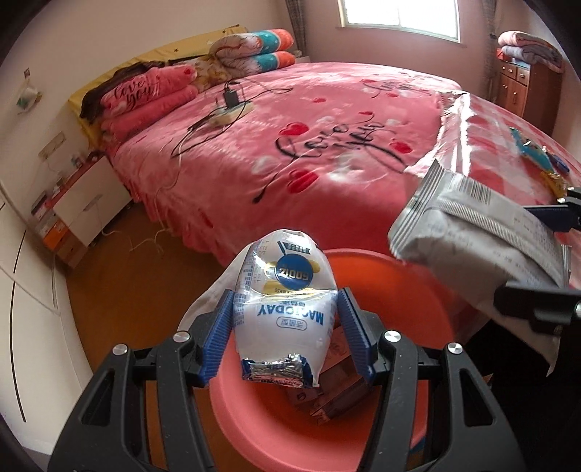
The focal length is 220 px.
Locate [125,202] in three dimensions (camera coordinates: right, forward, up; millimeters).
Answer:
(-1135, 1242, 242)

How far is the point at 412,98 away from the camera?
579 millimetres

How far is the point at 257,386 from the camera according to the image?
22.9 centimetres

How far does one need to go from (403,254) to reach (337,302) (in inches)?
1.76

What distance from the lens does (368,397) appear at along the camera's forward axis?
24.3cm

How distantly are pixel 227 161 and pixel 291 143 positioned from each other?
0.144m

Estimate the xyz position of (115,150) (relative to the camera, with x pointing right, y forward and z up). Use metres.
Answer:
(-1.056, 0.989, 0.530)

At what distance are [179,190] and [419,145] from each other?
599 mm

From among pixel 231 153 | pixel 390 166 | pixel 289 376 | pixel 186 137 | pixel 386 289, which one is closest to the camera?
pixel 289 376

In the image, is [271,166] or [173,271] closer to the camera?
[271,166]

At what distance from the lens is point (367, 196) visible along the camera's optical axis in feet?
0.955

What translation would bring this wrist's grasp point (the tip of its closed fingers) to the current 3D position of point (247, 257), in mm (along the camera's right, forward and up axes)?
(-24, 1, 23)

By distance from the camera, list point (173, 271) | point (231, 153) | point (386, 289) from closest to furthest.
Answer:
point (386, 289), point (231, 153), point (173, 271)

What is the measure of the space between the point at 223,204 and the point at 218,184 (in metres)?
0.048

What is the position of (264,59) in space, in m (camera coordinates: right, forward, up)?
(-0.186, 1.386, 1.448)

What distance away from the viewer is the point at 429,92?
0.639 meters

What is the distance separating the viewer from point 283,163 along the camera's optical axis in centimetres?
39.8

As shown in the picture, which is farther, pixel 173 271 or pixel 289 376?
pixel 173 271

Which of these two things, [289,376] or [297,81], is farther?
[297,81]

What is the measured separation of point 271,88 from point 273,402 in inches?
45.57

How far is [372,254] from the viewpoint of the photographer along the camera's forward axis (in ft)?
0.674

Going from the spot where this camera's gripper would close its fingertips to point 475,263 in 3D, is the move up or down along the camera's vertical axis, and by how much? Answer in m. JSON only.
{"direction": "up", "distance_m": 0.023}

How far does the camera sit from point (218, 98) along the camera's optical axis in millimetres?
1036

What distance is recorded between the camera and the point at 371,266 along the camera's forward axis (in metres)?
0.215

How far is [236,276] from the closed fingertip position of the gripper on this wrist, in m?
0.145

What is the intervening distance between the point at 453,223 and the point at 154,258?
1123 millimetres

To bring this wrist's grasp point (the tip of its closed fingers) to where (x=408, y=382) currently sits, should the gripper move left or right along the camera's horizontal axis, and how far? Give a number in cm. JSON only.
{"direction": "right", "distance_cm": 3.7}
